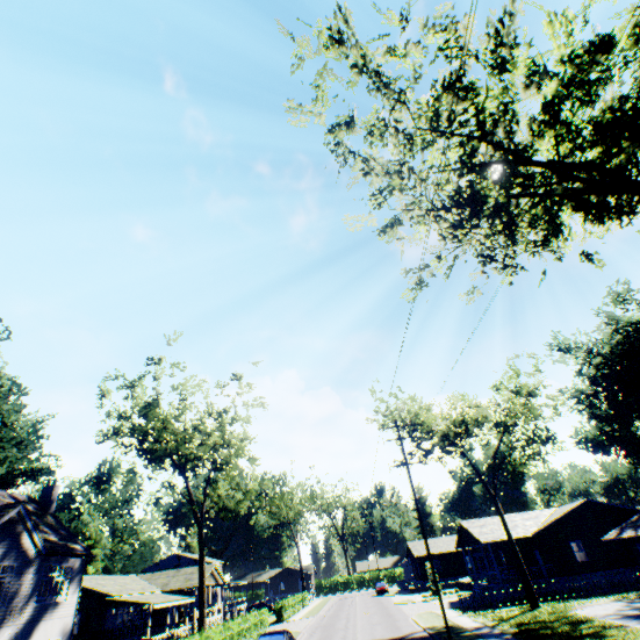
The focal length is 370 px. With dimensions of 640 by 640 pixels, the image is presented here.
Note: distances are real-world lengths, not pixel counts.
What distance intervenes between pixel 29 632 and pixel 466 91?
107 feet

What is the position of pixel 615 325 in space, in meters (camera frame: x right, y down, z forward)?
(35.01, 0.83, 44.89)

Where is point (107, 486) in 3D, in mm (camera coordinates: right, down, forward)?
(-45090, 35320, 76571)

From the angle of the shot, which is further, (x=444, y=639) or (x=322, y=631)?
(x=322, y=631)

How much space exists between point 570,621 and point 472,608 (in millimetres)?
9686

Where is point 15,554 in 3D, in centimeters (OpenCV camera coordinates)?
(-1694, 1308, 1988)

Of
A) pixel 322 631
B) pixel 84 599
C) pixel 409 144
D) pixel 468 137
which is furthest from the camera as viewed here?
pixel 84 599

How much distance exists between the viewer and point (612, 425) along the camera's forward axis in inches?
1757

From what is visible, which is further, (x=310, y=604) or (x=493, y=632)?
(x=310, y=604)

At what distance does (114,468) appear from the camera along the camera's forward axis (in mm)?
75877

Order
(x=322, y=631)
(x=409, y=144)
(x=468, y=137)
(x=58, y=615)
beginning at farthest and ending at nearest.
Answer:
(x=322, y=631)
(x=58, y=615)
(x=409, y=144)
(x=468, y=137)

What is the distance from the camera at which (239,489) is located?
131 feet

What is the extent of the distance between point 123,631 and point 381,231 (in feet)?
141

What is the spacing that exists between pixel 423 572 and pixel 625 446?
1322 inches

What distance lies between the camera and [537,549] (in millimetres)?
34921

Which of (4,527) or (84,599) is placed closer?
(4,527)

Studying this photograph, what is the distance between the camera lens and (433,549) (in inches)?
2264

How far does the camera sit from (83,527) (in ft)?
206

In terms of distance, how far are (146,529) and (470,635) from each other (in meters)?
72.3

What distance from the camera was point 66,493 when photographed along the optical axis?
69.4 meters

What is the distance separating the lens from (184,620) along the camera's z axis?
147 feet

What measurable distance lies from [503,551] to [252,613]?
30.4 metres

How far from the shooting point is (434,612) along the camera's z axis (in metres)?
29.5
